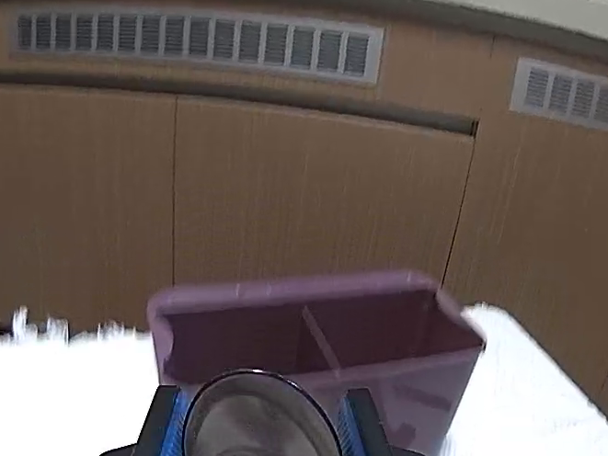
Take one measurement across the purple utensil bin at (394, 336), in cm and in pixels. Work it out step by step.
Actual span ~ 19.0 cm
Edge pixels: (156, 294), (468, 376)
Span in pixels = sqrt((468 - 156)**2 + (376 - 294)**2) = 323 px
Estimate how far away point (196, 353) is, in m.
0.338
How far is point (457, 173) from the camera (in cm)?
78.4
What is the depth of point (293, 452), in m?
0.119
